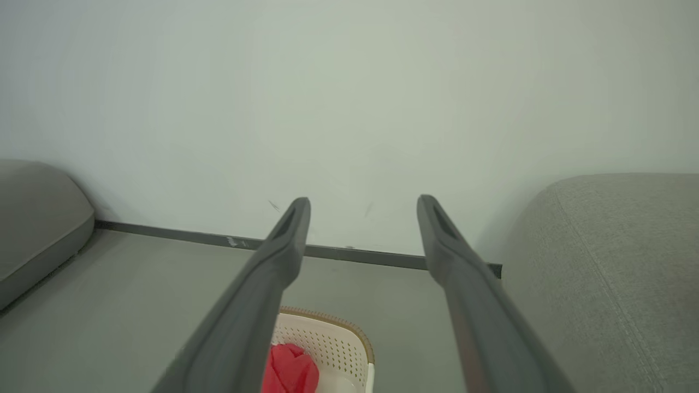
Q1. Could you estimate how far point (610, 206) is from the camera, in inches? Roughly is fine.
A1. 12 in

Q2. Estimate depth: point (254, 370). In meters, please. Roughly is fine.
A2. 0.06 m

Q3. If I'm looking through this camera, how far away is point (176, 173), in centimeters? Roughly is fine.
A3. 73 cm

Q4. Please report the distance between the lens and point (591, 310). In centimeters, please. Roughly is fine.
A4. 25 cm

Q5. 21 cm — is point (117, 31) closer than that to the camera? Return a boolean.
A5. false

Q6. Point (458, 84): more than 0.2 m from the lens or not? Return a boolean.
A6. true

